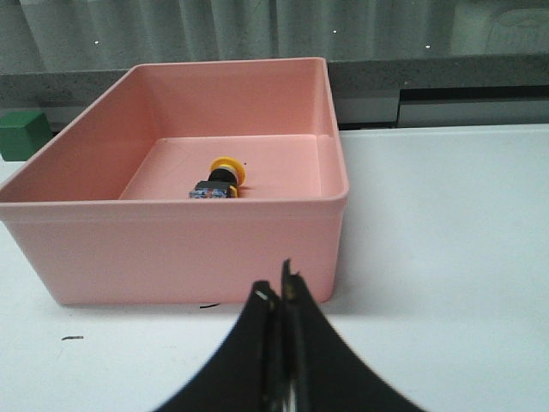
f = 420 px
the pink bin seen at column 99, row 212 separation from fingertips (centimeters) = 19.4
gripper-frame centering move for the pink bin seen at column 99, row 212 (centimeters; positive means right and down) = -11.5, 3.5
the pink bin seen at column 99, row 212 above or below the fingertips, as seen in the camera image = above
